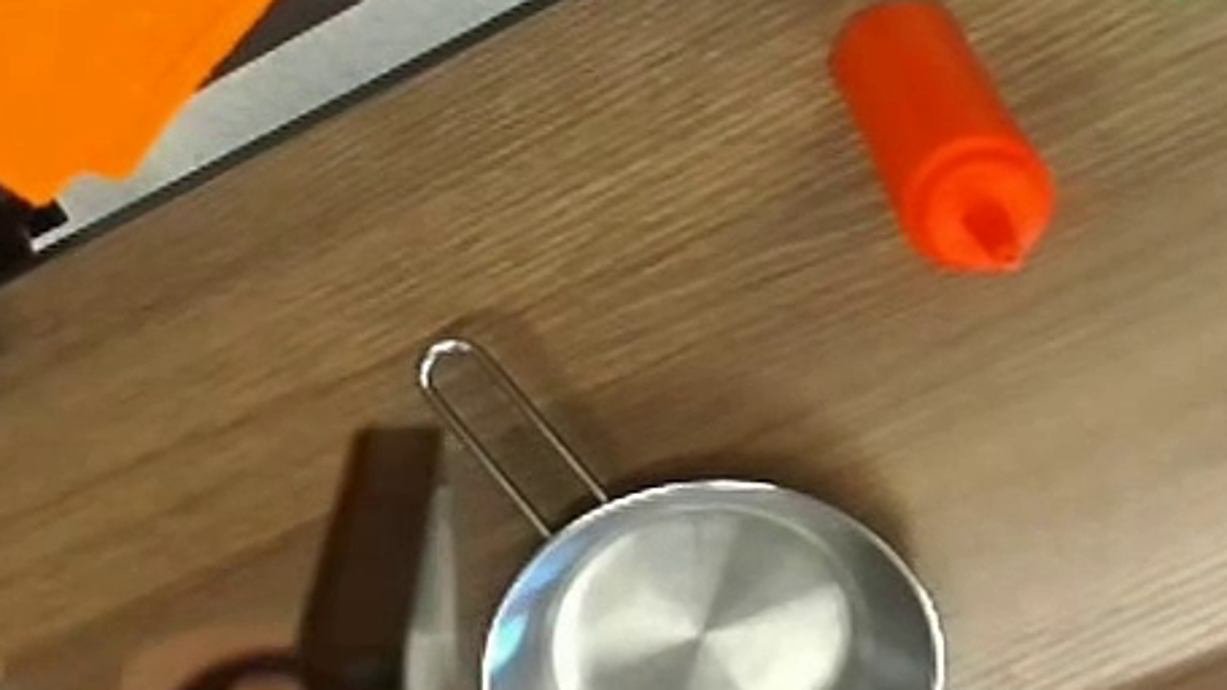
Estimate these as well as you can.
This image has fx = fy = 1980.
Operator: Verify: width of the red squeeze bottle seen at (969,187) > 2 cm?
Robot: Yes.
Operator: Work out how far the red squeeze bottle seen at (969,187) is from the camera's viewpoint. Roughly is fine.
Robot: 17 in.
